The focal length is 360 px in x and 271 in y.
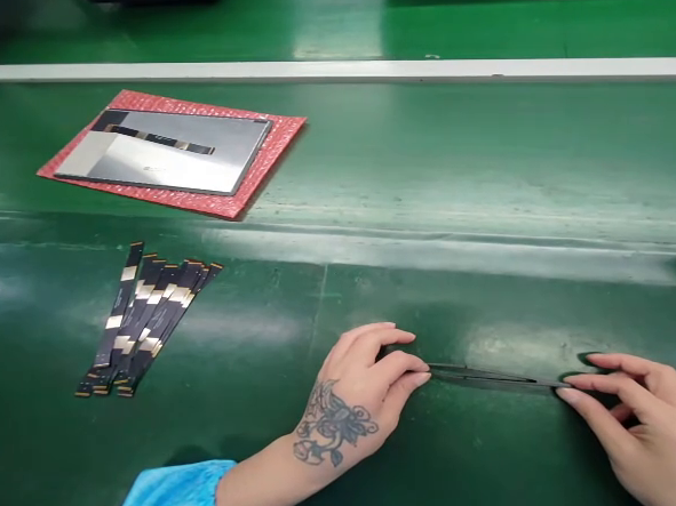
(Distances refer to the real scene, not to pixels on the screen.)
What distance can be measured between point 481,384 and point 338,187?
29.2cm

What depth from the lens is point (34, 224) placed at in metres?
0.44

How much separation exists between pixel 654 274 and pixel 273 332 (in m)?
0.34

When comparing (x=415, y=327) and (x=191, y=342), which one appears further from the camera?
(x=191, y=342)

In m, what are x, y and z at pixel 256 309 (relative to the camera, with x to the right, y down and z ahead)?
(-0.075, 0.071, 0.341)

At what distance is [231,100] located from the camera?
19.76 inches

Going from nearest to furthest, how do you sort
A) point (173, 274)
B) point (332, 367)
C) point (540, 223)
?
point (332, 367), point (540, 223), point (173, 274)

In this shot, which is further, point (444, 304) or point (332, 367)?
point (444, 304)

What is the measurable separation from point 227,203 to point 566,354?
1.250 feet

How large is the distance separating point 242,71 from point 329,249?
388 millimetres

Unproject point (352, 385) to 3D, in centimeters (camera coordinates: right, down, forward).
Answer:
(1.0, 11.9, 23.7)

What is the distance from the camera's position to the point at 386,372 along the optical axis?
24.5cm

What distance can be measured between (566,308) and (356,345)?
185mm

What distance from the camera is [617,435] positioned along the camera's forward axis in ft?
0.70

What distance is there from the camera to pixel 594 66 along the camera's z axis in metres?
0.41

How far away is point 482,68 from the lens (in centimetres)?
43.2

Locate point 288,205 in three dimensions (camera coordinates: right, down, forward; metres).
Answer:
(-0.052, -0.069, 0.398)

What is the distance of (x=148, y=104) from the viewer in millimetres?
510

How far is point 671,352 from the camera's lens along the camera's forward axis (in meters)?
0.26

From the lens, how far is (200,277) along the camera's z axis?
0.37m

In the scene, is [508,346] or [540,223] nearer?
[508,346]

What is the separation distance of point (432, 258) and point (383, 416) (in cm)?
17.7

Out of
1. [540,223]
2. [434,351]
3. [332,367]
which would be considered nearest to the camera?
[332,367]
